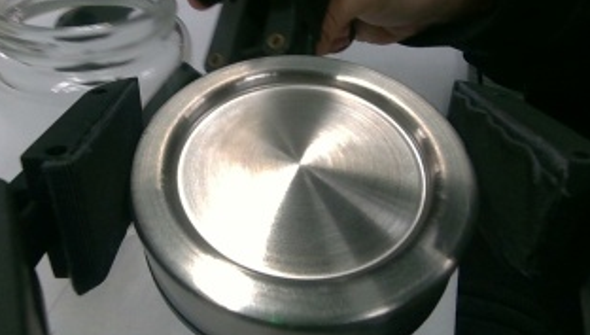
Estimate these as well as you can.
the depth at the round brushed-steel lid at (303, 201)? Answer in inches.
3.3 in

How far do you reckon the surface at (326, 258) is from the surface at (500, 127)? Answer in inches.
1.8 in

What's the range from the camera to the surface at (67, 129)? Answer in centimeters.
7.6 cm

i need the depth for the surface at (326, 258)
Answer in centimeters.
7.6 cm

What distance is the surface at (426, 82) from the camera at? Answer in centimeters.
34.7 cm

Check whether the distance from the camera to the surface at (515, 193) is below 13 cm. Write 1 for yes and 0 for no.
1

